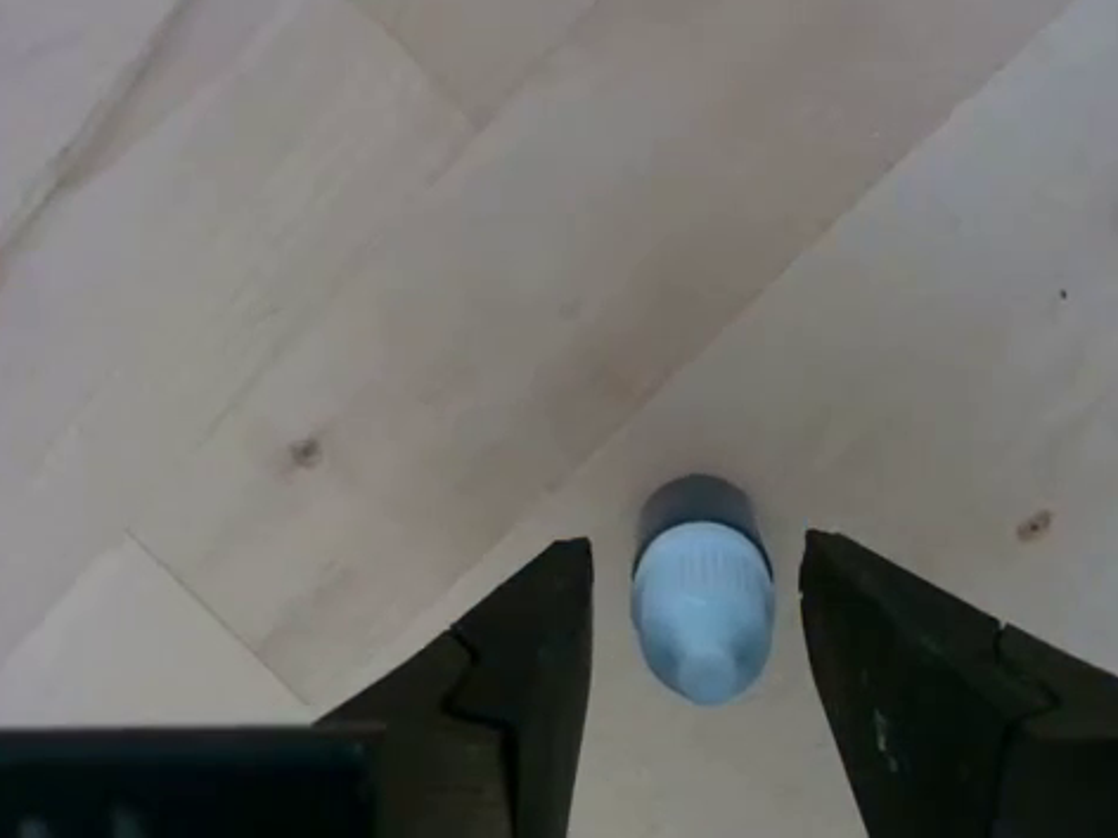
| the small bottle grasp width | 0.02 meters |
